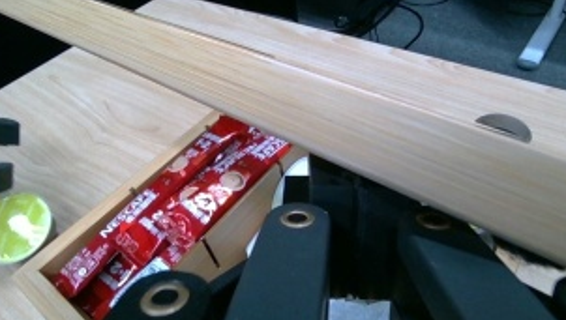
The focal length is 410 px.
[request] Along the viewing direction, how far away is the red sachets @ <178, 214> (cm)? Tell me briefly.
[reply] 24.6 cm, roughly.
[request] distance from camera to the capsule @ <14, 227> (cm)? Tell me briefly.
[reply] 31.9 cm, roughly.
[request] What is the direct line distance between the spot at <180, 216> and the lid @ <306, 115> (cm)? Tell me briefly.
[reply] 18.0 cm
[request] Which is closer: the spot at <89, 137>, the lid @ <306, 115>? Tell me briefly.
[reply] That's the lid @ <306, 115>.
